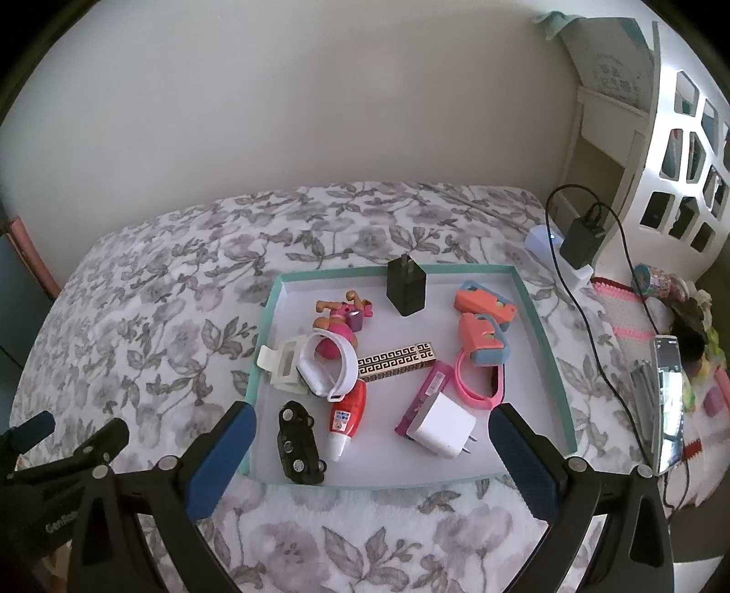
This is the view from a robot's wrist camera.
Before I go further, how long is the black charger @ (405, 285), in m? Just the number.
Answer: 0.067
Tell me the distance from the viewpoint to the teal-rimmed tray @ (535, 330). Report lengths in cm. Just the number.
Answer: 26.9
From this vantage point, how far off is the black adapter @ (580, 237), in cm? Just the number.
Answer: 27.8
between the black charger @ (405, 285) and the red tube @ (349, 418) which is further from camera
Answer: black charger
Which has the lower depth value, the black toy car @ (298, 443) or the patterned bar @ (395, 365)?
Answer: black toy car
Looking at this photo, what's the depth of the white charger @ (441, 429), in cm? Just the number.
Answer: 20.0
